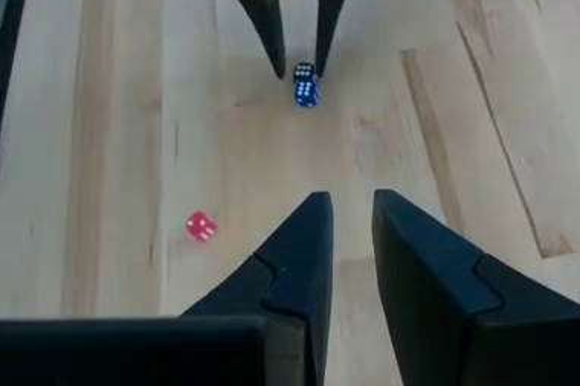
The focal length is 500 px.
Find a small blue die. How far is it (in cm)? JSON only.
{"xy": [307, 81], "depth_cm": 33.5}
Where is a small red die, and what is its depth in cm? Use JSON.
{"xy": [202, 228], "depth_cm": 30.9}
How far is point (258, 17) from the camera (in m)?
0.31
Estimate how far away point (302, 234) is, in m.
0.08
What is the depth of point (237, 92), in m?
0.36
